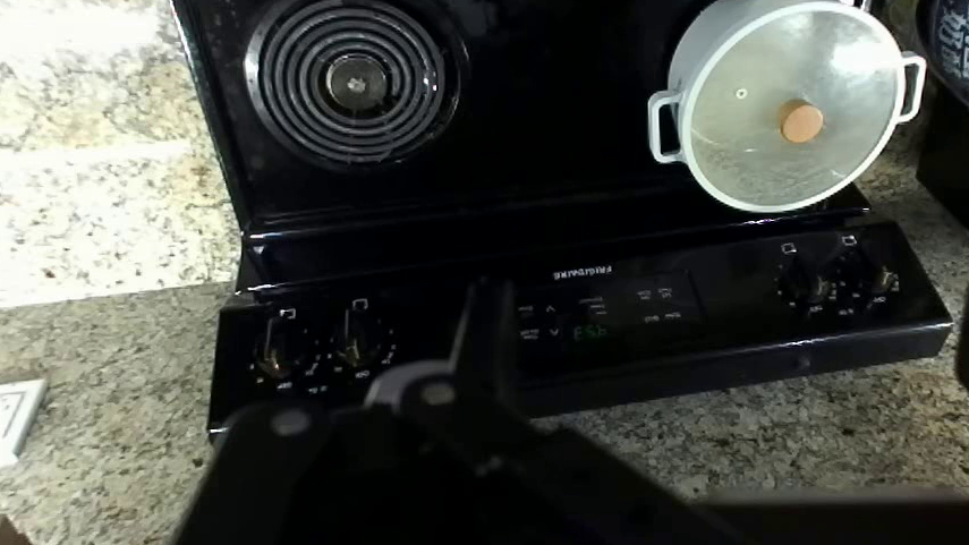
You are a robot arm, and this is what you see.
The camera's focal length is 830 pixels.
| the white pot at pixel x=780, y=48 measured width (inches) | 9.5 |
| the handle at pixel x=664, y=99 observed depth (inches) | 32.4 |
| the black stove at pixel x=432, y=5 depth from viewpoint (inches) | 32.7 |
